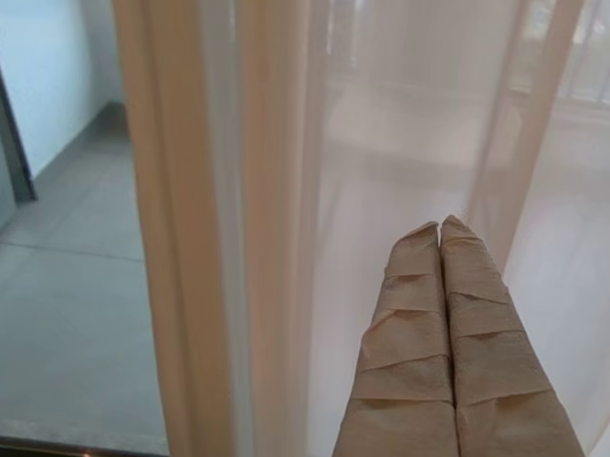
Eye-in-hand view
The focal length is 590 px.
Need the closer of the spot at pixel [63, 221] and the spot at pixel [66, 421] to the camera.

spot at pixel [66, 421]

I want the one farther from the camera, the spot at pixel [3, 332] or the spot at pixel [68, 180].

spot at pixel [68, 180]

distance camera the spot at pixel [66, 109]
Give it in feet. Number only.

6.0

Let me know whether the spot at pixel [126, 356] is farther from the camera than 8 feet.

no

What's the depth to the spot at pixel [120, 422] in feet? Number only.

3.9

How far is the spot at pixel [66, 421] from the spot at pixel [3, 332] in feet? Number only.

1.0

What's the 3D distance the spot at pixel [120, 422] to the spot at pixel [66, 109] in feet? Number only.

3.3

